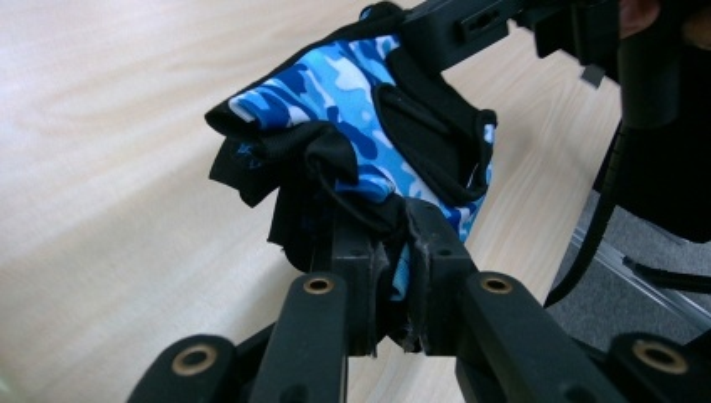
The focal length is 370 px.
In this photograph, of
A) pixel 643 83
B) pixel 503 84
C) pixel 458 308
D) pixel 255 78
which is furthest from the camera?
pixel 503 84

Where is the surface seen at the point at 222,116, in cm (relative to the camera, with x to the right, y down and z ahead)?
(-3.0, -1.9, 8.1)

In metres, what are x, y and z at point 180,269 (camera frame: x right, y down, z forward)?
(-0.076, 0.029, 0.158)

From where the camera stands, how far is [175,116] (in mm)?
208

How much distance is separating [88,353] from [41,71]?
6.49 inches

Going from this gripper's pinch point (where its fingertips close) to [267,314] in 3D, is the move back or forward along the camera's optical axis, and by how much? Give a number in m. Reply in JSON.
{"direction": "forward", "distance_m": 0.043}

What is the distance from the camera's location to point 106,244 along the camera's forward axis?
156 millimetres

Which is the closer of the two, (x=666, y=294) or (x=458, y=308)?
(x=458, y=308)

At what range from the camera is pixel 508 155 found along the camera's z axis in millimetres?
270

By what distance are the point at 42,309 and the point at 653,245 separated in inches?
68.68

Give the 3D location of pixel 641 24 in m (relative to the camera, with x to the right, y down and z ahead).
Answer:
(0.123, -0.077, 0.156)

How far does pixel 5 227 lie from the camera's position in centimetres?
14.9

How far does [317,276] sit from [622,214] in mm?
1719

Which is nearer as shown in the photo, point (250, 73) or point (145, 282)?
point (145, 282)

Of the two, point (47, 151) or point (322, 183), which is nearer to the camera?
point (322, 183)

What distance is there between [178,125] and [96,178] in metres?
0.05

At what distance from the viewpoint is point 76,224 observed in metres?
0.16

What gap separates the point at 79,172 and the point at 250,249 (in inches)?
3.53

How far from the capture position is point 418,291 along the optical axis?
80mm

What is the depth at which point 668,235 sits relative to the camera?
1.41 metres

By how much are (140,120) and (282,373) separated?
0.20 metres

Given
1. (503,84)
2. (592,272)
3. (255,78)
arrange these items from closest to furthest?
(255,78) → (503,84) → (592,272)

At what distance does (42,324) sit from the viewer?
133 mm

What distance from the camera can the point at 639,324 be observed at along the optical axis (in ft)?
3.65

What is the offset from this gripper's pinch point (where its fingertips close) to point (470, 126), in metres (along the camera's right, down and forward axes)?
(0.033, -0.035, 0.021)

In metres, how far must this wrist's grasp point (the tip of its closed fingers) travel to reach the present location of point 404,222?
0.02

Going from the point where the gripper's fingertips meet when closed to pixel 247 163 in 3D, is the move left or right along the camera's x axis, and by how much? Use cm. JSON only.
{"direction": "left", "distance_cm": 3.7}
